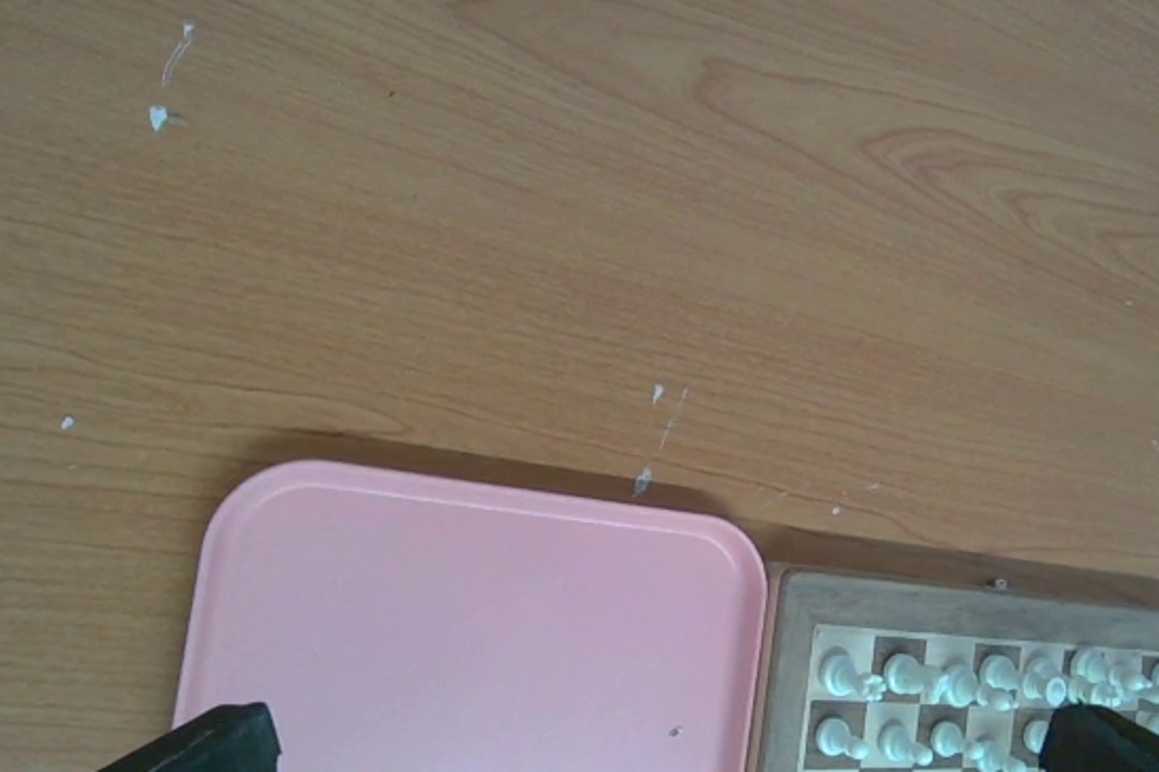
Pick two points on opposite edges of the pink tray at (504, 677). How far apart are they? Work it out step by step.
Actual span ≈ 22.0 cm
Opposite edges: (178, 697), (740, 769)
Span in the image = sqrt((740 - 178)^2 + (769 - 697)^2) = 567 px
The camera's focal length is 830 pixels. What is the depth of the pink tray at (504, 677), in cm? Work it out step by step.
Depth = focal length * actual span / span in the image = 830 * 22.0 / 567 = 32.2 cm
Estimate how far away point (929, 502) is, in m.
0.414
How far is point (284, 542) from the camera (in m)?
0.289
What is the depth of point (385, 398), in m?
0.307
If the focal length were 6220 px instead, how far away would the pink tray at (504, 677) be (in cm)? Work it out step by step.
Depth = focal length * actual span / span in the image = 6220 * 22.0 / 567 = 241.3 cm
